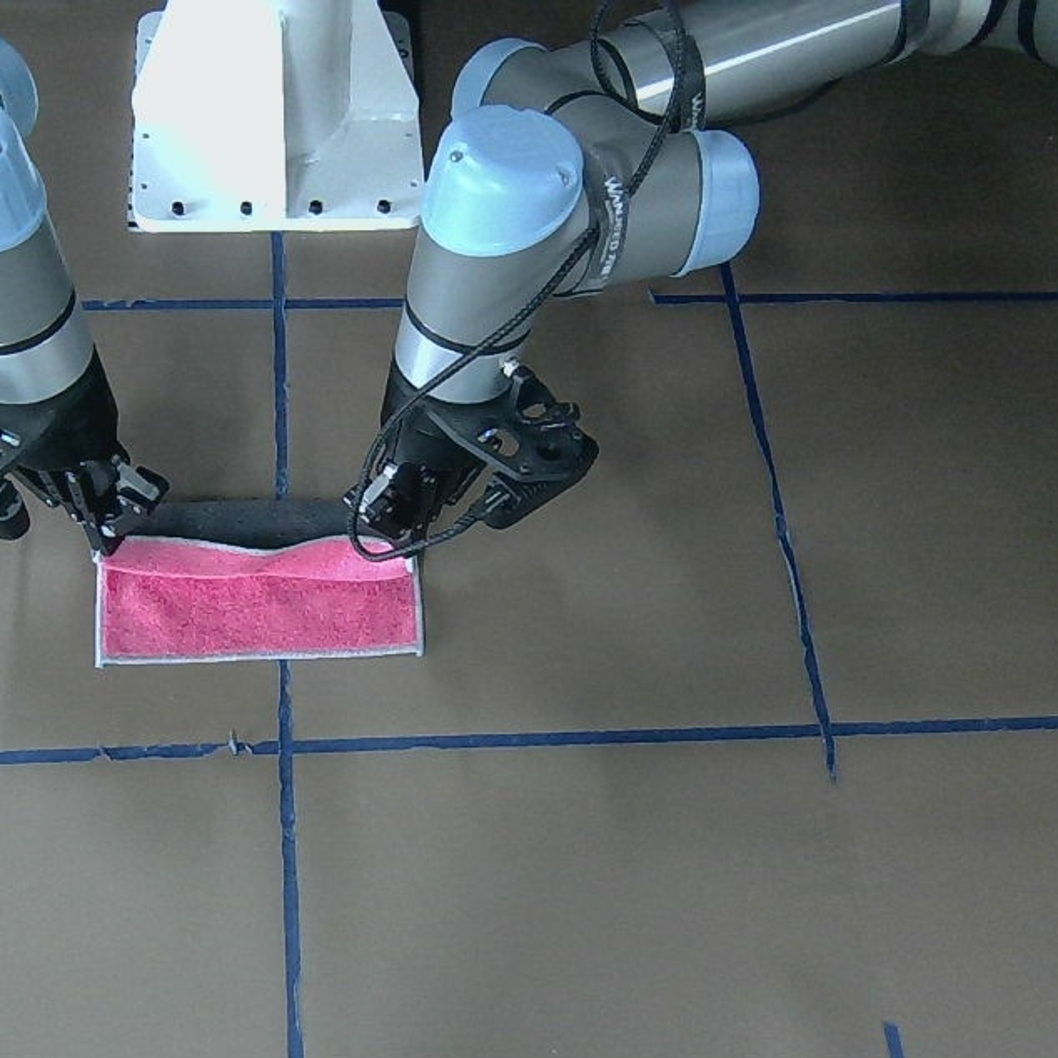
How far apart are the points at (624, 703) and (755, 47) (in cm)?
44.8
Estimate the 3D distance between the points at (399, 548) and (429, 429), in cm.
15.0
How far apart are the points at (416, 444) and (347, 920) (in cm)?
32.5
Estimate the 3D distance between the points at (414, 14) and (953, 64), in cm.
53.8
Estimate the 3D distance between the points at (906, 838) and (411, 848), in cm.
35.6
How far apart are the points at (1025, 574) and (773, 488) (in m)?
0.207
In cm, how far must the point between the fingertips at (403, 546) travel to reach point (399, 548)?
2.0
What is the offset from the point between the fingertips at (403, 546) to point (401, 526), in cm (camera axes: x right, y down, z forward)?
-0.3, -1.0, -6.2
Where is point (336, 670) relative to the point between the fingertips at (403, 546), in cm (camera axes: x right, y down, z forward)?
-4.9, 9.2, 0.8
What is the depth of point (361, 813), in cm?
81.5
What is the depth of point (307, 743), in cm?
83.3
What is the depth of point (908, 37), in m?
0.765
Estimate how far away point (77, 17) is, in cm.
112.1
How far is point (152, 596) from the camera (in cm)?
87.4
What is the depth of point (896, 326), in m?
1.018
